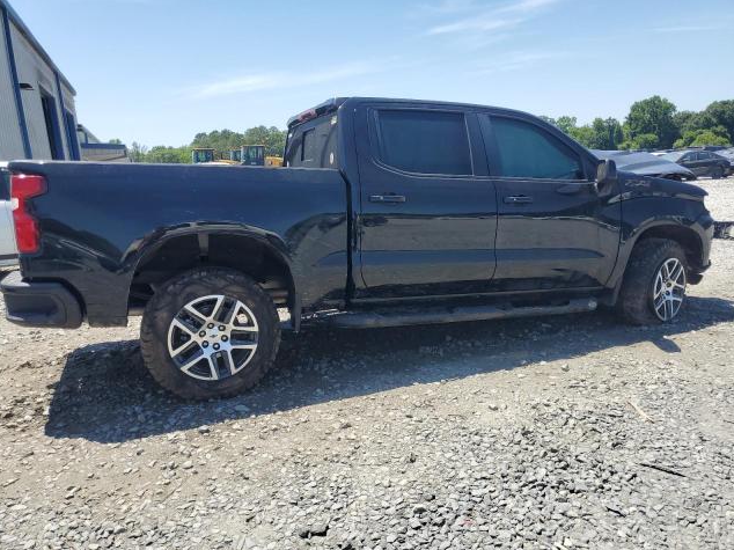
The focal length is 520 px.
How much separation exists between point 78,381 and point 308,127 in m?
2.82

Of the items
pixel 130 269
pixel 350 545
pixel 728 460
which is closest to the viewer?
pixel 350 545

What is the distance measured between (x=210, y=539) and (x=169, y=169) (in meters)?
2.23

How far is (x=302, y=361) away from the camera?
13.9 feet

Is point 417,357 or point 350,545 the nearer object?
point 350,545

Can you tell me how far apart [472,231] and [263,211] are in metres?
1.69

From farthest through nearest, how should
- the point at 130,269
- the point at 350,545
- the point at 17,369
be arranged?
the point at 17,369 → the point at 130,269 → the point at 350,545

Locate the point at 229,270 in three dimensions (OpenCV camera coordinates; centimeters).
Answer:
(-95, -3, 357)

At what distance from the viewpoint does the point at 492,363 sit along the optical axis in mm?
4185

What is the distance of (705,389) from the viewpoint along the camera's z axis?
366 cm

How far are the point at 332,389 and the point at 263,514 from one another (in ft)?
4.63

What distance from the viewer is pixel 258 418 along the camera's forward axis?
3.32 metres

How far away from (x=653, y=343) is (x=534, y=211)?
5.36 feet

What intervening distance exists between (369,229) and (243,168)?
3.28 feet

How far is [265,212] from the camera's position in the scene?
3.53 meters

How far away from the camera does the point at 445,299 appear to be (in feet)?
14.0

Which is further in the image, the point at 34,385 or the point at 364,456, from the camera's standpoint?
the point at 34,385

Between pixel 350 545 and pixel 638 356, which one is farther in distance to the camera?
pixel 638 356

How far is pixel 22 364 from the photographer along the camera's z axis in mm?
4169

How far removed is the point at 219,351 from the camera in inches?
138

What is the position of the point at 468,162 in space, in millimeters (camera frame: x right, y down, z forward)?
(833, -925, 4272)

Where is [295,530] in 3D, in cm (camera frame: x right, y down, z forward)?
(-31, 112, 227)

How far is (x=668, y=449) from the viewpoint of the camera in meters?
2.88
